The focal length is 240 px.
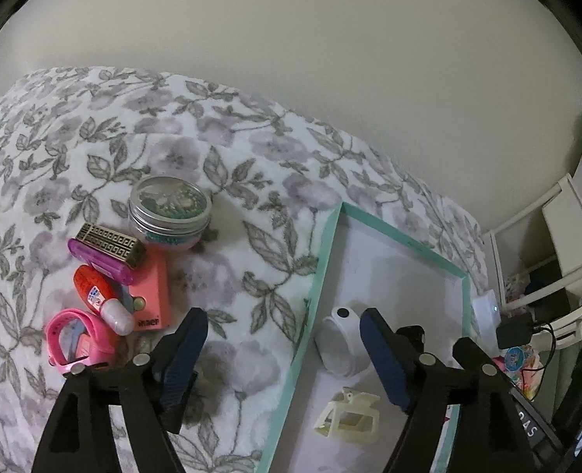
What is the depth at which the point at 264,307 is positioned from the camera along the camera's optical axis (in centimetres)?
20.2

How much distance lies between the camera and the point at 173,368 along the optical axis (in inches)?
2.66

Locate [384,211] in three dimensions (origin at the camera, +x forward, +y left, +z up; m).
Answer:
(0.310, -0.128, 0.035)

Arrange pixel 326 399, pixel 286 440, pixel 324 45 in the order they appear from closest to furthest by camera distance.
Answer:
pixel 286 440, pixel 326 399, pixel 324 45

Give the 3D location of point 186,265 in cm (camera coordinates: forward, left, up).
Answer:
(19.4, 9.2, -2.5)

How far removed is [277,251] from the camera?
0.758 feet

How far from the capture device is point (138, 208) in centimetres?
15.0

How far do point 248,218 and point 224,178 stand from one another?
0.181ft

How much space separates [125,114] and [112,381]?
34.0 cm

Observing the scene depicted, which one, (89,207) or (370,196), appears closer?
(89,207)

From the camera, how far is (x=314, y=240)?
250 millimetres

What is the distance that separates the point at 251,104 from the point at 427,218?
0.333 meters

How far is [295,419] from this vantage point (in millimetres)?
161

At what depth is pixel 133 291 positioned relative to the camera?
15.2 cm

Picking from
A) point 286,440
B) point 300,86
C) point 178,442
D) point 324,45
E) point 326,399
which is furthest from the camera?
point 300,86

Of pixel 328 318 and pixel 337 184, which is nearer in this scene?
pixel 328 318

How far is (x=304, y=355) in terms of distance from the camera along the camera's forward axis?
0.163 metres

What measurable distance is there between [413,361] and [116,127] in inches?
14.64

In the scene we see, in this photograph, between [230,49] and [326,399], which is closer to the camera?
[326,399]

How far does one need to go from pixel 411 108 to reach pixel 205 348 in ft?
1.385

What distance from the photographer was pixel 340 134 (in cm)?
35.9

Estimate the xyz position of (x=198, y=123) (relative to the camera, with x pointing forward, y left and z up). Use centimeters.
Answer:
(27.4, 12.0, 15.0)

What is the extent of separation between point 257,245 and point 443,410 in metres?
0.201
